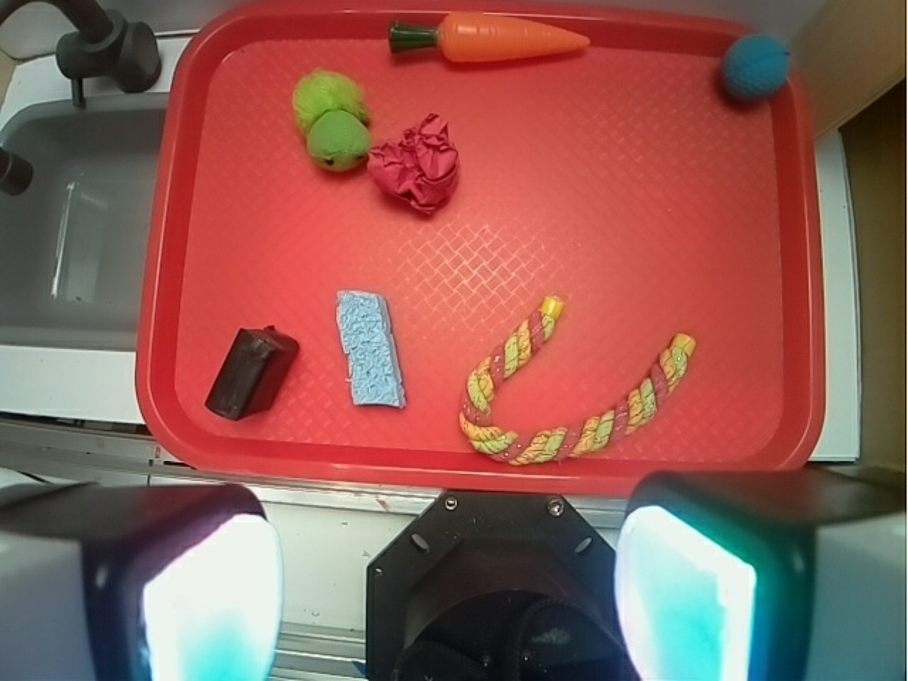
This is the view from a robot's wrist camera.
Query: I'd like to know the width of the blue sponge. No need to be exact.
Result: 0.03 m
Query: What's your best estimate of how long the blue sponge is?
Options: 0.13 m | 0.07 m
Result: 0.07 m
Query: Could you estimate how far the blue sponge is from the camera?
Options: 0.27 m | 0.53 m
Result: 0.27 m
